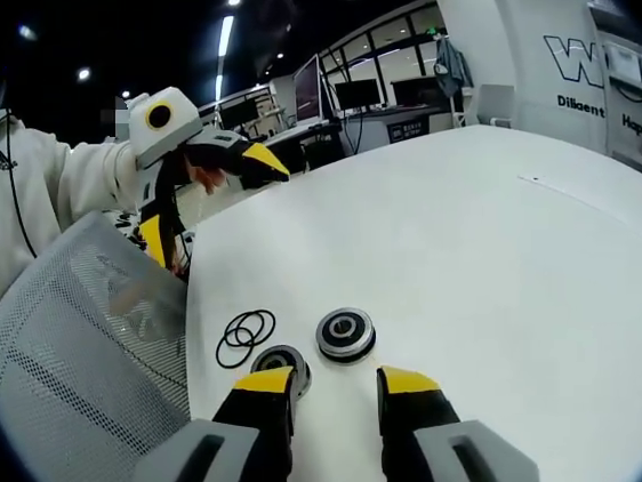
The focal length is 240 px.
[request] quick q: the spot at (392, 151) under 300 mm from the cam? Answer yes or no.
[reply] no
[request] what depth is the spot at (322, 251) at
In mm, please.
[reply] 293 mm
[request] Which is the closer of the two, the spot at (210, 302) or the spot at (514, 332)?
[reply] the spot at (514, 332)
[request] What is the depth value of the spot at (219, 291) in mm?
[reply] 281 mm
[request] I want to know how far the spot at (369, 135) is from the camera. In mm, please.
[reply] 1974 mm
